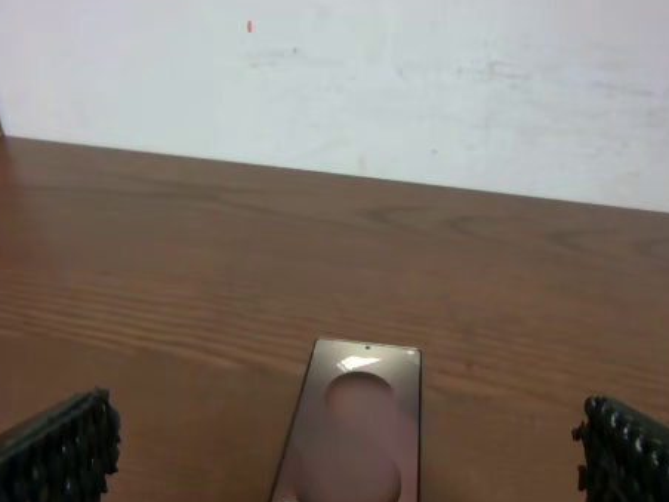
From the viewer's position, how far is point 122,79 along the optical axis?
592mm

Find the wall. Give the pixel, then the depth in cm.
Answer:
(398, 74), 53.7 cm

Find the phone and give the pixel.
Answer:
(354, 428)

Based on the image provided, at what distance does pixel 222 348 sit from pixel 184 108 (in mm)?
366

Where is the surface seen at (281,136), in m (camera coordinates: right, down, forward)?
(-0.064, -0.140, 0.595)

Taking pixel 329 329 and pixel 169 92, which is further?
pixel 169 92

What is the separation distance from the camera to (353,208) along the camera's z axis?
0.540 m

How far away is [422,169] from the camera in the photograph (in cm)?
58.7

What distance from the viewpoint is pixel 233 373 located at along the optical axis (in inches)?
12.75

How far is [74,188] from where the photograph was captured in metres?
0.542

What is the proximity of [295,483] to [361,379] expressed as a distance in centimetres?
8.3

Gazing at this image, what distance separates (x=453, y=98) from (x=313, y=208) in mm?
203

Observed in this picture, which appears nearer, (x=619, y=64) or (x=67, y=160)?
(x=619, y=64)

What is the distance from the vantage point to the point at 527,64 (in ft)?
1.681

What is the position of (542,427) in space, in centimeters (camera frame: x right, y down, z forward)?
(13.2, 11.2, 29.6)

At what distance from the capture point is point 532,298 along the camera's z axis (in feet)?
1.350

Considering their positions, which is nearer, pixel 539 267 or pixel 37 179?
pixel 539 267

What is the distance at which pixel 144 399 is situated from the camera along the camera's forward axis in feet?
0.994

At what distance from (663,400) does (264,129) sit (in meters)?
0.488
